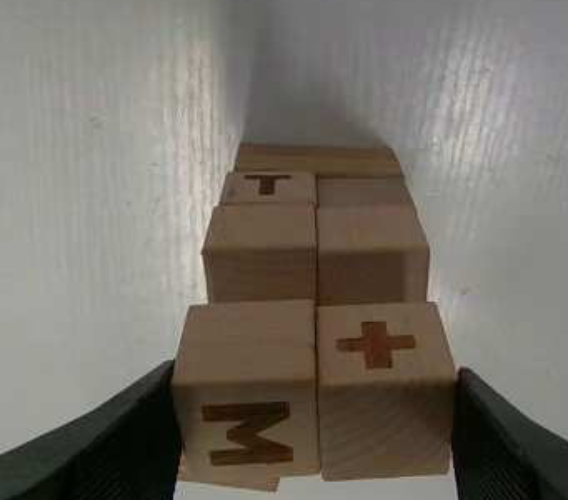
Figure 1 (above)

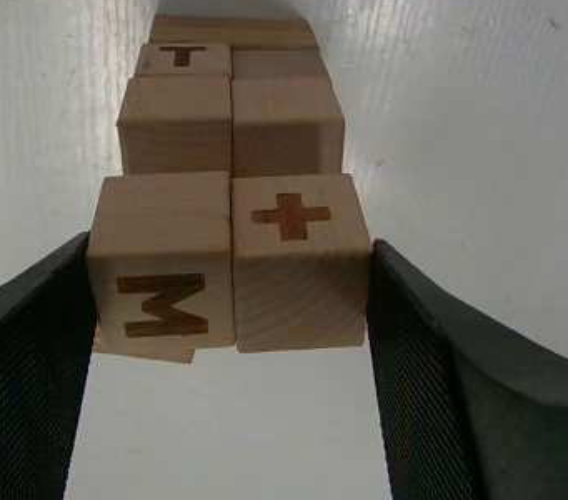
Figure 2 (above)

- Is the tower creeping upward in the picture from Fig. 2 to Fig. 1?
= no
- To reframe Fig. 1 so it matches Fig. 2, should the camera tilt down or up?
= down
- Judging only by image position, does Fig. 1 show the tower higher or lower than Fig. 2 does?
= lower
